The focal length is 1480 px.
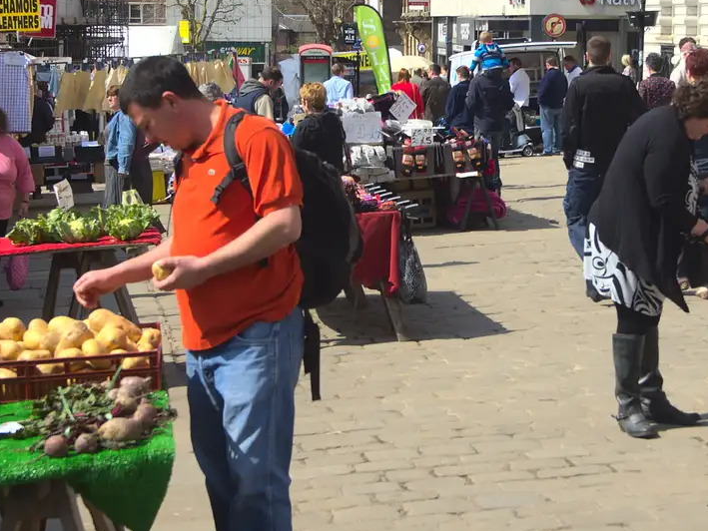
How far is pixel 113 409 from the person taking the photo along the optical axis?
430cm

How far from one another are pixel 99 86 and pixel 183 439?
20967mm

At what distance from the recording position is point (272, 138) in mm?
4616

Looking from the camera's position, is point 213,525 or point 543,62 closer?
point 213,525

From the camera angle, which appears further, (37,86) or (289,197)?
(37,86)

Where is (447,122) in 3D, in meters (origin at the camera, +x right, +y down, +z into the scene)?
(1.49, -2.27, 23.37)

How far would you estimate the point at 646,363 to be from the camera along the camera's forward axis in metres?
7.66

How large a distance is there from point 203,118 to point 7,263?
30.1 feet

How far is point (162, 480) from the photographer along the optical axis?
417 cm

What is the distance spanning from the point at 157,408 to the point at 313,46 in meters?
35.4

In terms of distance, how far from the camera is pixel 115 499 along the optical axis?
412 cm

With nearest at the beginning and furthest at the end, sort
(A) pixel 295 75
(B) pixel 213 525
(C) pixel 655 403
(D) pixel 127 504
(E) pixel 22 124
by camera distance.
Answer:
(D) pixel 127 504
(B) pixel 213 525
(C) pixel 655 403
(E) pixel 22 124
(A) pixel 295 75

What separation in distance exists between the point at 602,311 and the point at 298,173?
686 cm

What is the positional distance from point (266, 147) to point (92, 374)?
90 centimetres

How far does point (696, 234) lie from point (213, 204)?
10.6 feet

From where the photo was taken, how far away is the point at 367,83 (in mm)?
38432

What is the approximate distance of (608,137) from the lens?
11.2 m

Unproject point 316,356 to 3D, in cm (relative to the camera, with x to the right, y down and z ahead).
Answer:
(-14, 33, 543)

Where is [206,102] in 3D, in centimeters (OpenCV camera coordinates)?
(-47, -52, 476)

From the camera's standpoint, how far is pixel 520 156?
28.7 metres

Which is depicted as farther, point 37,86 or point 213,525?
point 37,86

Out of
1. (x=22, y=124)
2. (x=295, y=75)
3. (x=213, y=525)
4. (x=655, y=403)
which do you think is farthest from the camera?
(x=295, y=75)

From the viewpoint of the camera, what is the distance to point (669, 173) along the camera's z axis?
705 centimetres
